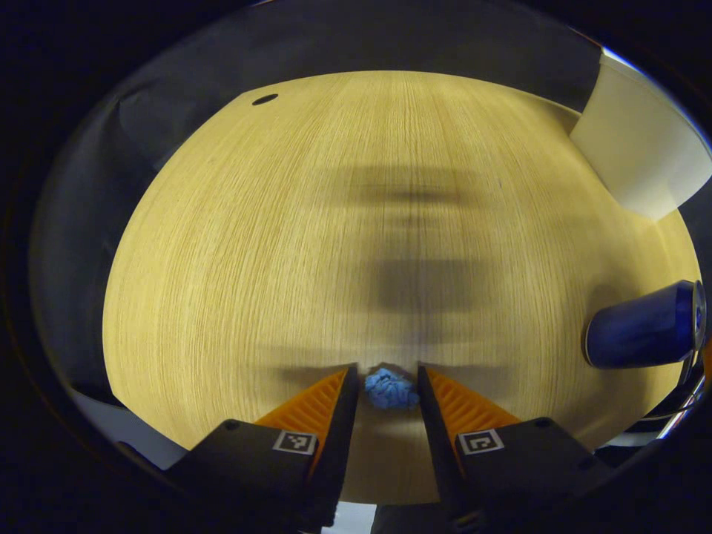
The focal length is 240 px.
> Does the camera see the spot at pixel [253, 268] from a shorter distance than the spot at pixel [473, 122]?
Yes
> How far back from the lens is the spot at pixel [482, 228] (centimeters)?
Around 16.0 centimetres
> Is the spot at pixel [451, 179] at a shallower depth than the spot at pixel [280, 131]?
Yes
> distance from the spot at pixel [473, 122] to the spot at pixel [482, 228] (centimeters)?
Around 17.7 centimetres
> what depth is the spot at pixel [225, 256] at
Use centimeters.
Around 18.3 centimetres
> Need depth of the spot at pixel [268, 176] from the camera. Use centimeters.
Around 20.5 centimetres
